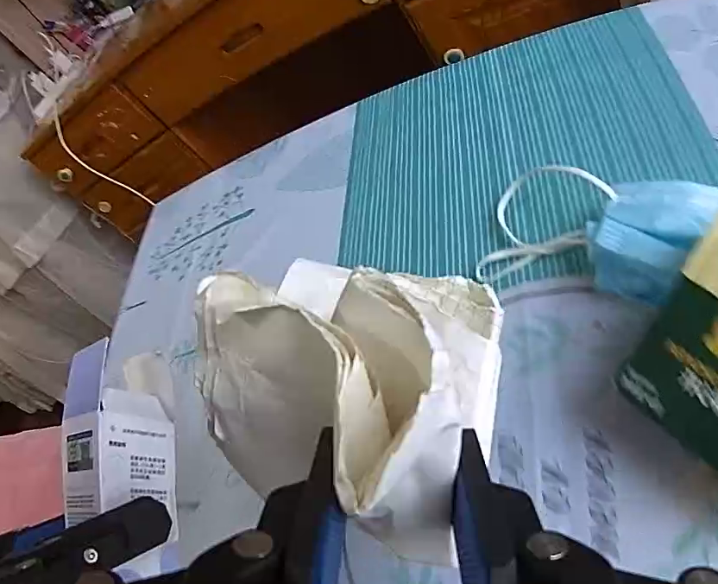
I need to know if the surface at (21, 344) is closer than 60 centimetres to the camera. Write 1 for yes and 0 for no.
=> 0
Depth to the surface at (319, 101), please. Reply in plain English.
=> The distance from the camera to the surface at (319, 101) comes out to 81.4 centimetres.
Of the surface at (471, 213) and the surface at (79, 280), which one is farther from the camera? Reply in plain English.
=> Of the surface at (79, 280) and the surface at (471, 213), the one farther from the camera is the surface at (79, 280).
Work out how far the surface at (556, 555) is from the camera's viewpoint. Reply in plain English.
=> The depth of the surface at (556, 555) is 7.0 centimetres.
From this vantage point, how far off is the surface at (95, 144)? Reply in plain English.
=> The depth of the surface at (95, 144) is 84.6 centimetres.
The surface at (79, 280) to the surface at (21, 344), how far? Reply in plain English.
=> The distance from the surface at (79, 280) to the surface at (21, 344) is 36.7 centimetres.
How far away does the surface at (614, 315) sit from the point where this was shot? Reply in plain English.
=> Looking through the camera, the surface at (614, 315) is about 19.0 centimetres away.
